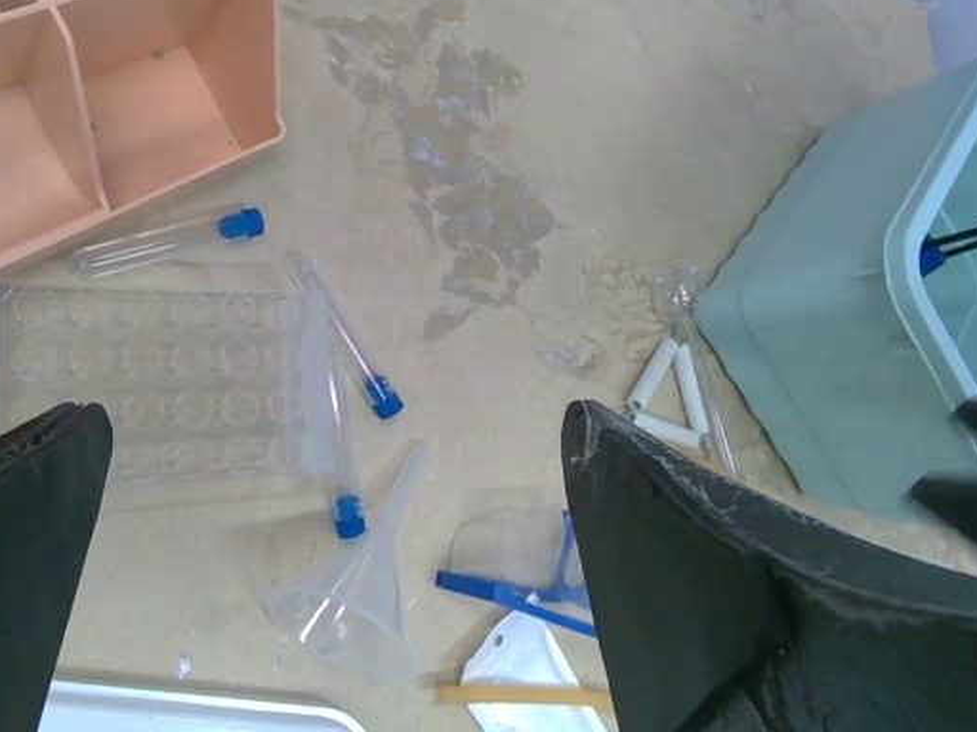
1. To withdraw sideways from the teal bin near (813, 370), should the gripper move to the left or to the right?
Left.
2. The location of the blue-capped tubes near (342, 328): how do I move the teal bin near (813, 370) there, using the camera's left/right, up/down and forward/back?
Left 26.3 centimetres, up 2.8 centimetres, back 7.5 centimetres.
